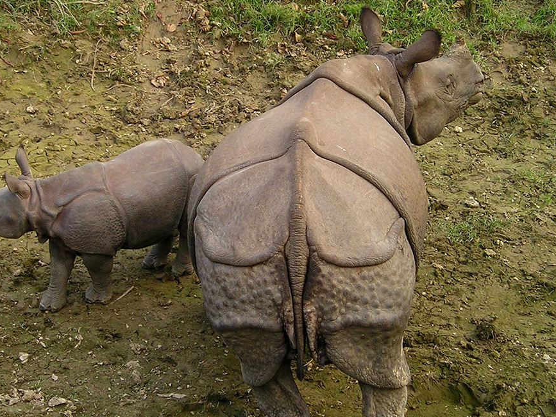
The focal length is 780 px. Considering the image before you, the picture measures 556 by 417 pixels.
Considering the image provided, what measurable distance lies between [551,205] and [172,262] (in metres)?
3.39

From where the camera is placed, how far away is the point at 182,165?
220 inches

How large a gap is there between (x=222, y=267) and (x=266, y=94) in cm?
472

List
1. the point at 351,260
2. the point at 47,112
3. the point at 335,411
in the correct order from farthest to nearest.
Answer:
the point at 47,112 → the point at 335,411 → the point at 351,260

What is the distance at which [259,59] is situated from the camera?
8.44m

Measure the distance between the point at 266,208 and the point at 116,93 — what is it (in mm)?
4871

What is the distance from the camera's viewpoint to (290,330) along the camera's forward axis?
360 centimetres

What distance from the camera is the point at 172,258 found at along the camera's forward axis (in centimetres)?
641

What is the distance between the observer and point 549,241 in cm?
649

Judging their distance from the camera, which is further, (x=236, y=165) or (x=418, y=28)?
(x=418, y=28)

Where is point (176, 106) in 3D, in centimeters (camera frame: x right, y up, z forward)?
(-105, 105, 802)

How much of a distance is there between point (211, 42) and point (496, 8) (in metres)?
3.42

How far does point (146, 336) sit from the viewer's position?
216 inches

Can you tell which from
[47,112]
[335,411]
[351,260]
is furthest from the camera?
[47,112]

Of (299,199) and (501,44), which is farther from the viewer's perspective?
(501,44)

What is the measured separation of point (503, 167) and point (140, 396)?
431 cm

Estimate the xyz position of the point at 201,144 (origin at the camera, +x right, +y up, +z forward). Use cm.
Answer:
(-75, 63, 757)

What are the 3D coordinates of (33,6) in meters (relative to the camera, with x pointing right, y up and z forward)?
(-2.68, 2.21, 8.47)

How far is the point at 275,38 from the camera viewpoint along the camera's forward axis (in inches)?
342

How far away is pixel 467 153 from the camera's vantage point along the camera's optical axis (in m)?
7.75

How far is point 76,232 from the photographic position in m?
5.37

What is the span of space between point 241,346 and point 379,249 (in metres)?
0.82

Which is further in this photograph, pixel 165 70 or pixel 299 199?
pixel 165 70
